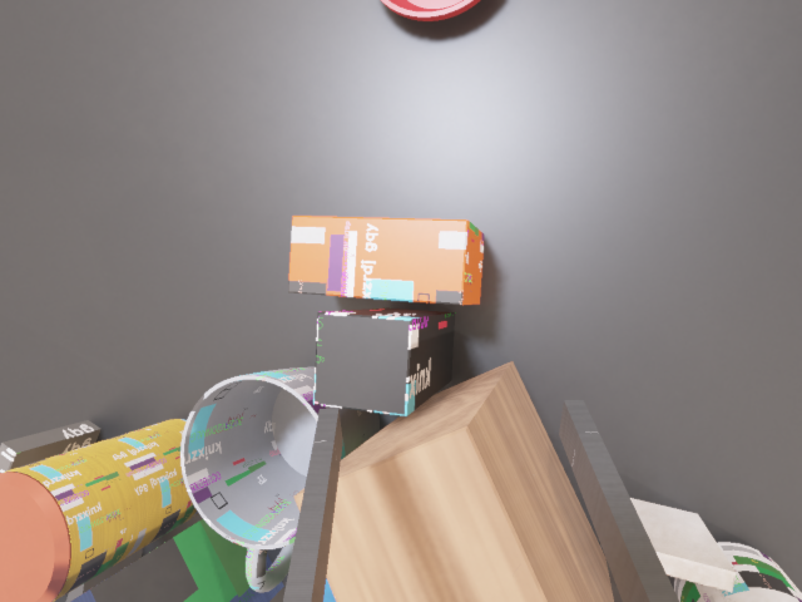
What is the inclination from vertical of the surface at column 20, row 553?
approx. 90 deg
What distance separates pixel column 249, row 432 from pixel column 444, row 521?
approx. 7.6 inches
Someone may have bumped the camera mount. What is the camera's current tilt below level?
approx. 73 deg
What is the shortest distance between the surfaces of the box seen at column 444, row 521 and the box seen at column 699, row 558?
approx. 0.7 inches
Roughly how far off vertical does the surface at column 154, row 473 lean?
approx. 0 deg
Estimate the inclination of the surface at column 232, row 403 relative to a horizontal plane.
approx. 86 deg
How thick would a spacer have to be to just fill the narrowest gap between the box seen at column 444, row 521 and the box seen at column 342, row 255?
approx. 1.5 inches
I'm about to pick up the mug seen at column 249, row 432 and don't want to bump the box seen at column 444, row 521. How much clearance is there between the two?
approx. 0.9 inches
